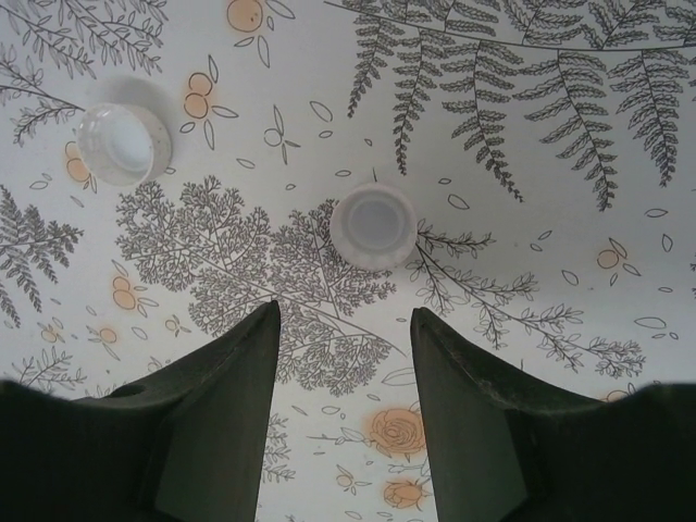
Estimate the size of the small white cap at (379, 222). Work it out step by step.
Physical size ≈ 3.4 cm
Endpoints: (344, 258), (405, 198)
Apparent size = √((405 - 344)² + (258 - 198)²) = 86 px
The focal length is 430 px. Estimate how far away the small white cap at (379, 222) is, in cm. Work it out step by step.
Depth = focal length × physical size / apparent size = 430 × 3.4 / 86 = 17.0 cm
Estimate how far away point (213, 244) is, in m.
0.179
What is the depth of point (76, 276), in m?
0.197
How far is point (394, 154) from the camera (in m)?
0.155
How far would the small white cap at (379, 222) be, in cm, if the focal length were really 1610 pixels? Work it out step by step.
Depth = focal length × physical size / apparent size = 1610 × 3.4 / 86 = 63.7 cm
